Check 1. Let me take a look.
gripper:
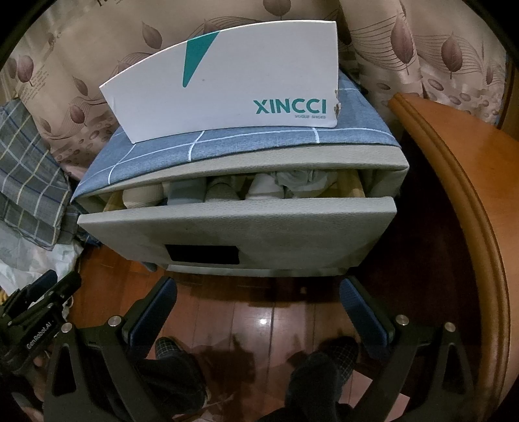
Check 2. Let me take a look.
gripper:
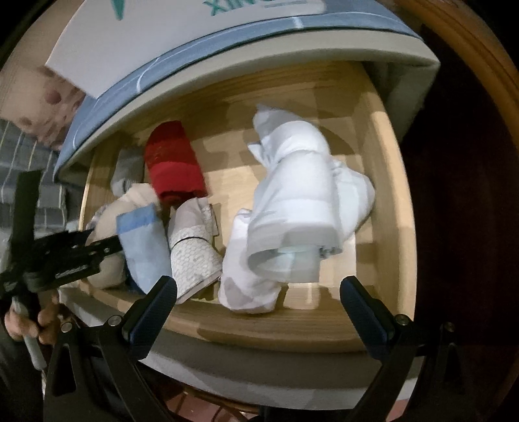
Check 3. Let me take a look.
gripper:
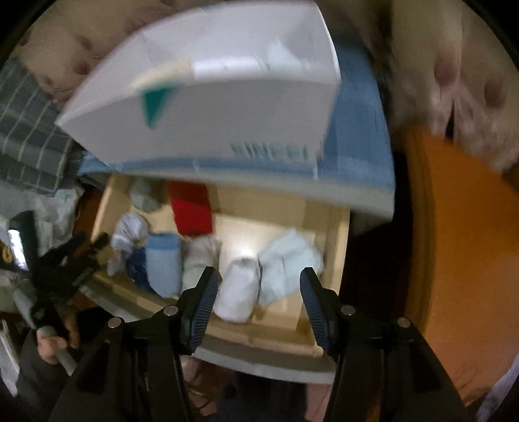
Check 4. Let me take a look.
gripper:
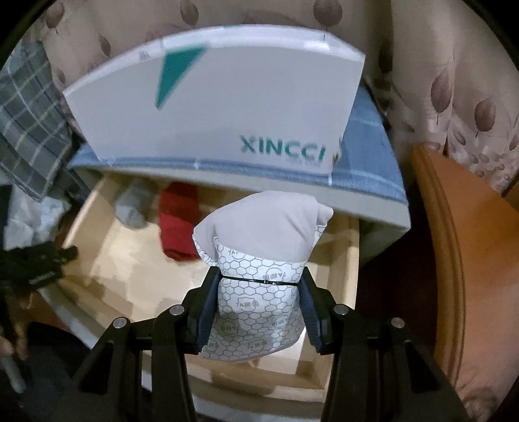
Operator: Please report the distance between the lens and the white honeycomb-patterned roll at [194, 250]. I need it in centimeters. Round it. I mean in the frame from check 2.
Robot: Around 18 cm
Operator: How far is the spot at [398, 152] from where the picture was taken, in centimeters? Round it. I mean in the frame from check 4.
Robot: Around 31 cm
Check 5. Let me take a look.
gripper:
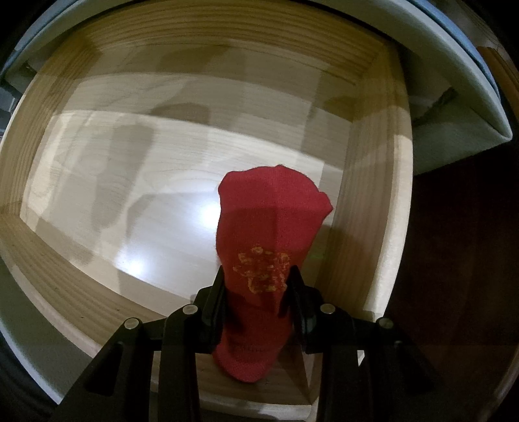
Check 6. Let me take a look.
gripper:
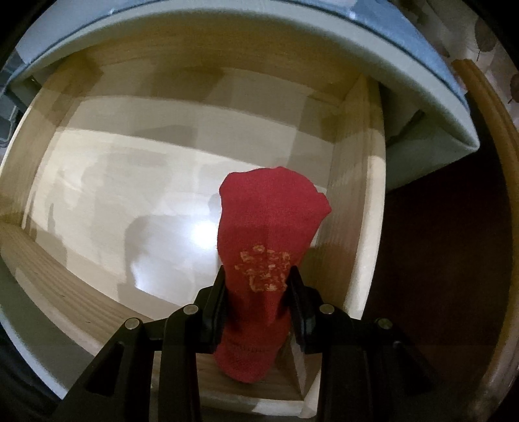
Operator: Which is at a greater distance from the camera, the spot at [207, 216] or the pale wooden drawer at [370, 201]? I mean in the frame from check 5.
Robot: The spot at [207, 216]
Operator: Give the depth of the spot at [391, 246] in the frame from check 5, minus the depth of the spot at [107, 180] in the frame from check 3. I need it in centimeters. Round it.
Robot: -22 cm
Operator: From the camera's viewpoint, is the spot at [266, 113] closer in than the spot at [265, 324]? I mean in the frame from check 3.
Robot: Yes
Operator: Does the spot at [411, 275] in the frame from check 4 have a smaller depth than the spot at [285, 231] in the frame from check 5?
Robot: No
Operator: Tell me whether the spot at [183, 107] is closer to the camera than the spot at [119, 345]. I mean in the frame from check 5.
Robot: No
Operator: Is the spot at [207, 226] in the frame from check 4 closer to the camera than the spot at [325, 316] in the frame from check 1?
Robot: Yes
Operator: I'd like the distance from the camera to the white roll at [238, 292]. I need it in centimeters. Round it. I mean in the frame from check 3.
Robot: Around 25 cm
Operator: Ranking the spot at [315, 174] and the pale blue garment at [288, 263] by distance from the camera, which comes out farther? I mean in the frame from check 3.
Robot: The pale blue garment at [288, 263]
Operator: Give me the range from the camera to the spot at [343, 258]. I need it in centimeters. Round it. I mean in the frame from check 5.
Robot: Around 12 cm
